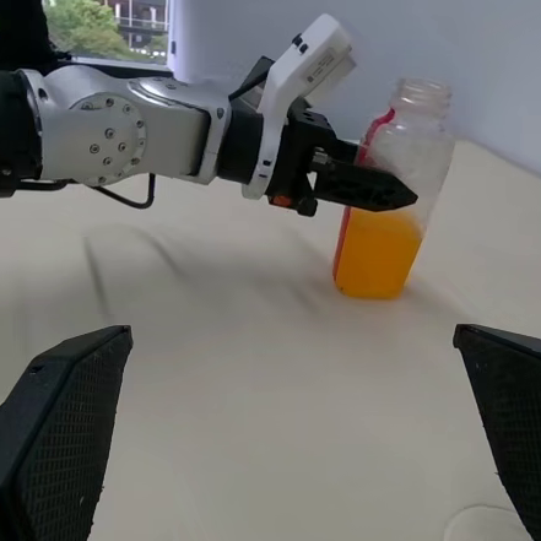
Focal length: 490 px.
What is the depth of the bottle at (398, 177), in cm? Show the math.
True size ≈ 15.3 cm
Edges: (369, 297), (423, 80)
Size in pixels = sqrt((423 - 369)^2 + (297 - 80)^2) = 224 px
Distance from the camera = focal length * true size / size in pixels = 490 * 15.3 / 224 = 33.5 cm
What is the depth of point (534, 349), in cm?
8.0
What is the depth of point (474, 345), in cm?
9.7
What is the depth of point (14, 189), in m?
0.277
